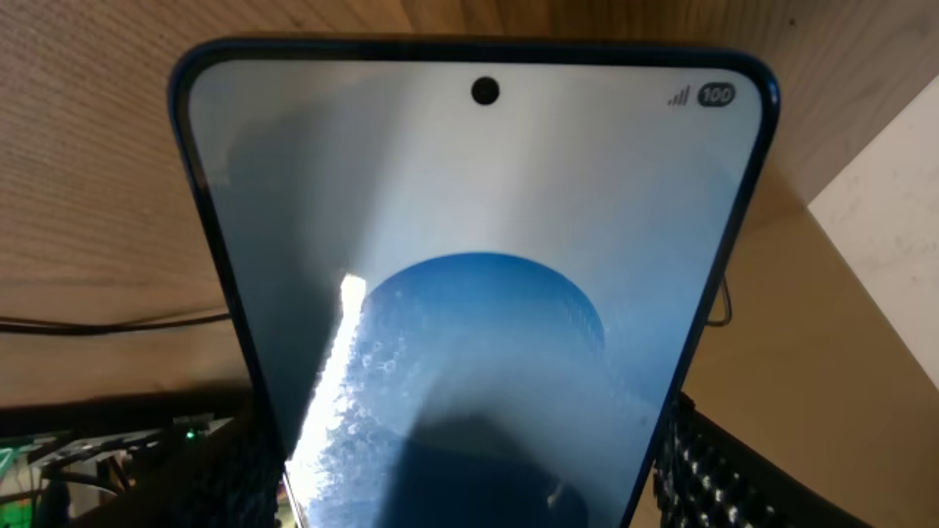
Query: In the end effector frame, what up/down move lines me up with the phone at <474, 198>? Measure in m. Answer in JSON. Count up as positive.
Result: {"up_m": 0.051}
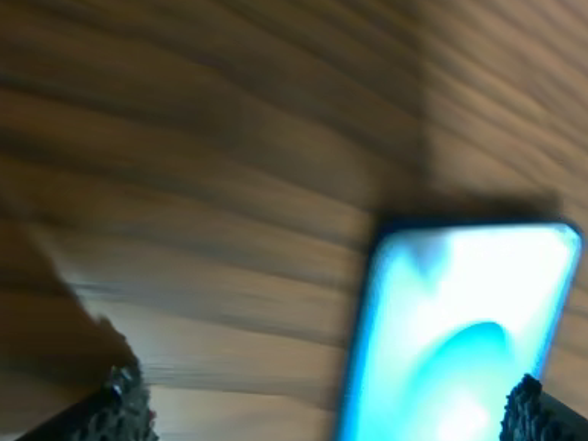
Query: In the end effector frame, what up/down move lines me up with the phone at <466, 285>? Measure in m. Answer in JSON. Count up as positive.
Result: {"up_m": 0.006}
